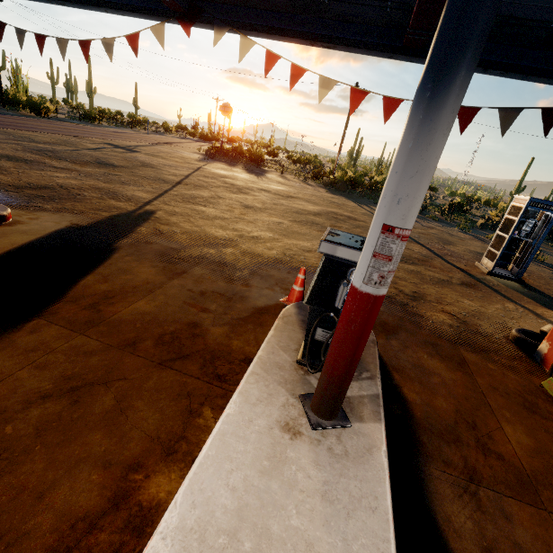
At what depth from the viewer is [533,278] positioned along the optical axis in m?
11.0

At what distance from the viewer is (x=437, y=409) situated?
3433mm

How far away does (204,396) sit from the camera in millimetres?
2947

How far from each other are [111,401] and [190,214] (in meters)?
7.29

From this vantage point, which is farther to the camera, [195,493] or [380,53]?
[380,53]

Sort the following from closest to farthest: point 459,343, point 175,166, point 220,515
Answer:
1. point 220,515
2. point 459,343
3. point 175,166

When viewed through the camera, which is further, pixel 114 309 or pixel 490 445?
pixel 114 309

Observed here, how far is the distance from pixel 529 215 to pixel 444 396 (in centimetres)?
981

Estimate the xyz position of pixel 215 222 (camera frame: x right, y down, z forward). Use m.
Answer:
(-1.91, -1.69, 9.01)

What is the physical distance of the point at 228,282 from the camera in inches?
216

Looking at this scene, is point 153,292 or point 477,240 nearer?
point 153,292

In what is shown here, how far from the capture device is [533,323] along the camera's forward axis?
6.67m

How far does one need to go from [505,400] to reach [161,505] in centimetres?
436

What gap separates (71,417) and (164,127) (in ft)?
185

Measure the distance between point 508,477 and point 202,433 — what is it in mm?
2980

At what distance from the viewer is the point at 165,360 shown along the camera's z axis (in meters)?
3.30

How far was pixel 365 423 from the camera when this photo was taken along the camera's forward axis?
277cm

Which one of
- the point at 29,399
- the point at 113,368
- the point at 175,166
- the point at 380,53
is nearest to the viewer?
the point at 29,399

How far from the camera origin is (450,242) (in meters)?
14.6

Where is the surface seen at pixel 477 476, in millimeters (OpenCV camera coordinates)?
(1918, 1908, 2717)

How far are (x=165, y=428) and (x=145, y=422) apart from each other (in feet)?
0.64

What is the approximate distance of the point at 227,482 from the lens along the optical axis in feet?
6.75

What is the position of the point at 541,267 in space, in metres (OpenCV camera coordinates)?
(12.60, -0.43, 13.49)
